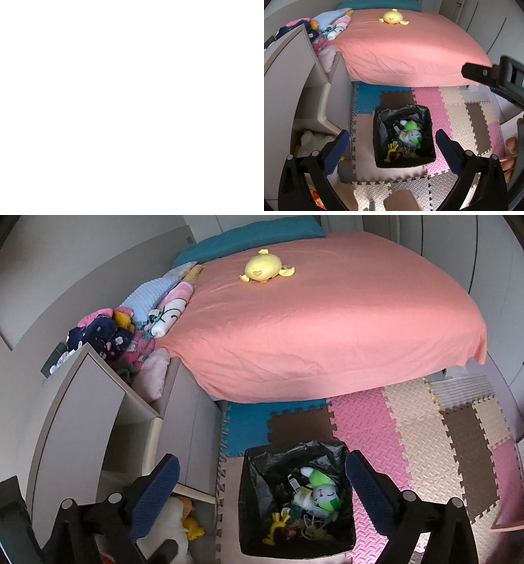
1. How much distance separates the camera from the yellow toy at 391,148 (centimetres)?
61.6
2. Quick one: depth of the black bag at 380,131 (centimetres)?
57.5
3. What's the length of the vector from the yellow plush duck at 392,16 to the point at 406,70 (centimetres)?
49.8
